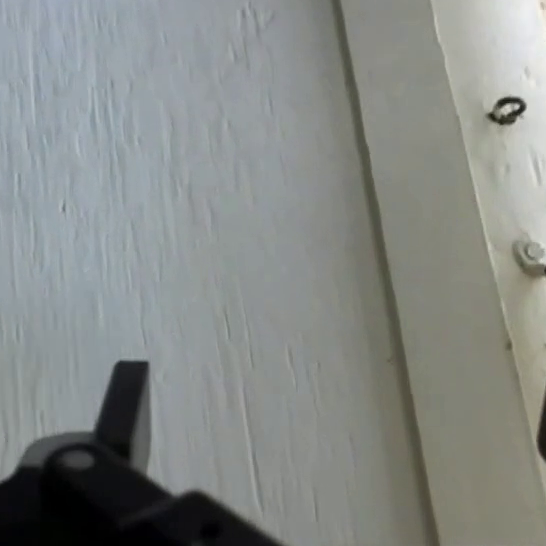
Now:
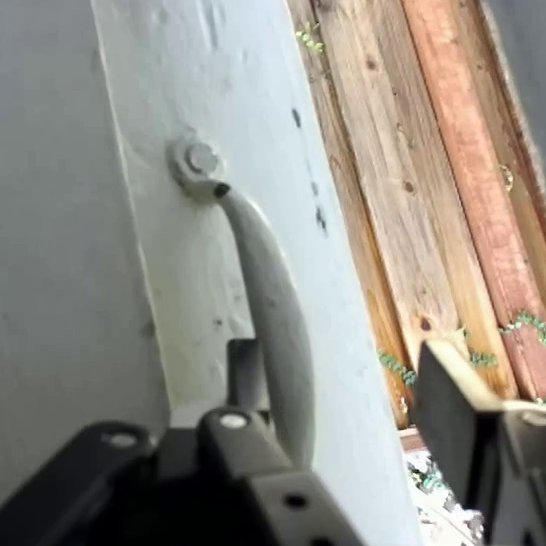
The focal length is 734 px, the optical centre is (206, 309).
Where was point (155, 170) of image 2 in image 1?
[506, 258]
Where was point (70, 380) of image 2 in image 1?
[468, 368]
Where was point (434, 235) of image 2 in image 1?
out of view
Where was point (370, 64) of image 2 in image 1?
out of view
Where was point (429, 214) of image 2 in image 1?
out of view
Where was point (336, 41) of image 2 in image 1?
out of view
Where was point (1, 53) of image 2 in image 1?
[425, 200]
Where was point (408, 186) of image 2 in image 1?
out of view
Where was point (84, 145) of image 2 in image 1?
[470, 246]
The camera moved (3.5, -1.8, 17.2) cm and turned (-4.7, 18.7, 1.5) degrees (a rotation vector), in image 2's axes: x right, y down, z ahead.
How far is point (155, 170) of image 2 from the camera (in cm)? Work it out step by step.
In image 1: (506, 258)
Lens distortion: small
Without the rotation = (506, 258) rotated by (4.7, -18.7, -1.5) degrees = (251, 198)
Parallax in x = 251 - 155 = 96 px
Pixels from centre = 251 - 206 = 45 px
Depth = (focal length * move right - pixels from centre * move ahead) / parallax = (734 * 3.5 - 45 * 17.2) / 96 = (2569 - 774) / 96 = 1795 / 96 = 18.7 cm
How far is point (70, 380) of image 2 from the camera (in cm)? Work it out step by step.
In image 1: (468, 368)
Lens distortion: small
Without the rotation = (468, 368) rotated by (4.7, -18.7, -1.5) degrees = (218, 302)
Parallax in x = 218 - 70 = 148 px
Pixels from centre = 218 - 206 = 12 px
Depth = (focal length * move right - pixels from centre * move ahead) / parallax = (734 * 3.5 - 12 * 17.2) / 148 = (2569 - 206.4) / 148 = 2362.6 / 148 = 16.0 cm
